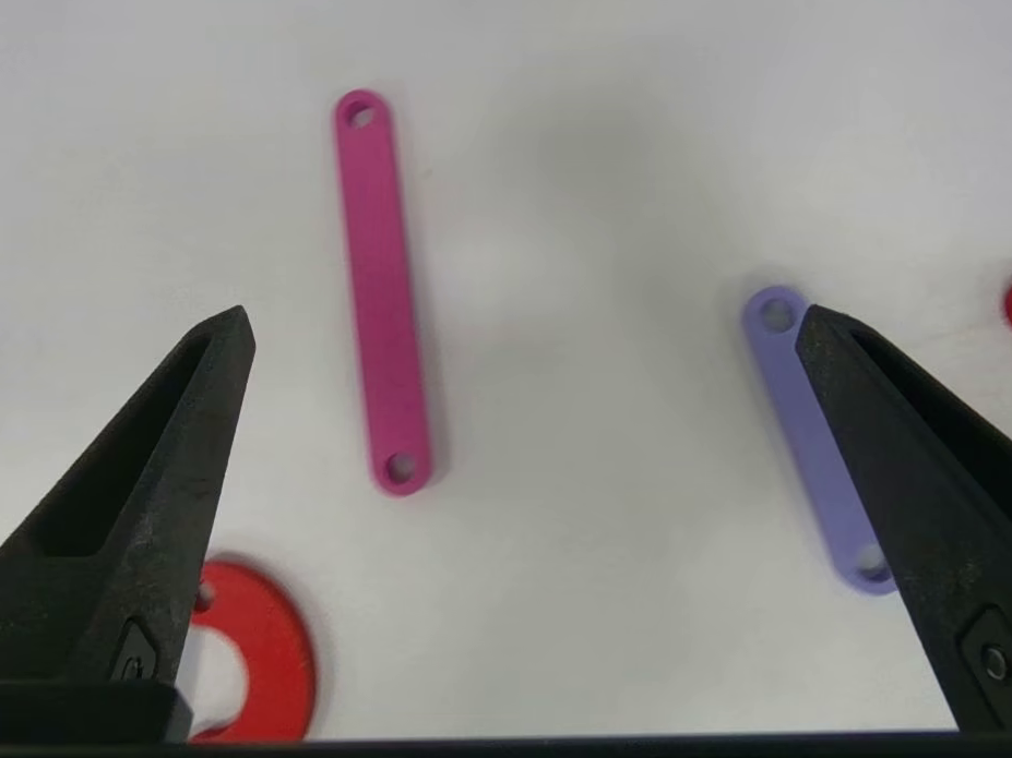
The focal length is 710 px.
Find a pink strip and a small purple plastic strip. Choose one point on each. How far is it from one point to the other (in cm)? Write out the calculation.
Pink strip: pixel (394, 405), depth ≈ 22.2 cm
Small purple plastic strip: pixel (773, 314), depth ≈ 20.1 cm
Difference in the image plane ≈ 11.4 cm
Depth difference = 22.2 − 20.1 = 2.1 cm
Distance = √(difference in the image plane² + depth difference²) = √(11.4² + 2.1²) = 11.6 cm
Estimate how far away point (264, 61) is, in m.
0.259
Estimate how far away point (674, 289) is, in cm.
21.3
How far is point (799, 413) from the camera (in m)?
0.194
